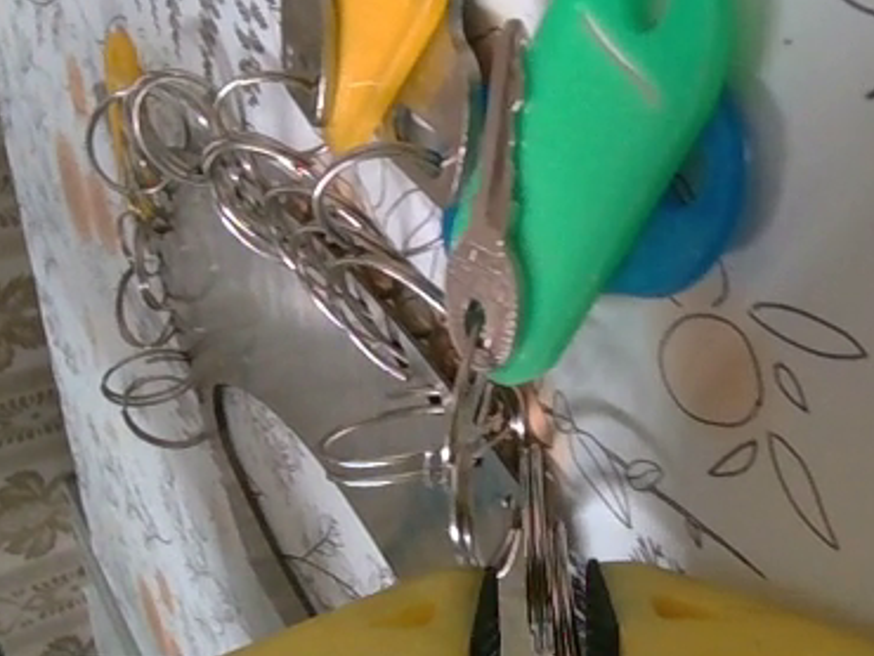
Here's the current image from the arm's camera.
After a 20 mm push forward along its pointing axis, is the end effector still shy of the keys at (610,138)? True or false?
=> false
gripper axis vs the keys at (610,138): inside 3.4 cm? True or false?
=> false
